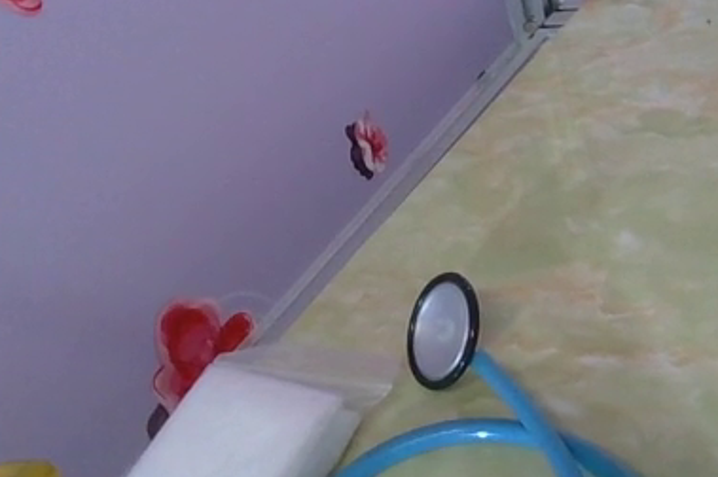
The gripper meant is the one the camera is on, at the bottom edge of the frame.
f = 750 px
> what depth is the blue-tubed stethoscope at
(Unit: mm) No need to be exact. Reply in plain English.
Close to 291 mm.
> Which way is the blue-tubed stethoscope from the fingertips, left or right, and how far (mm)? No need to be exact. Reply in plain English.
Just about 3 mm to the right.
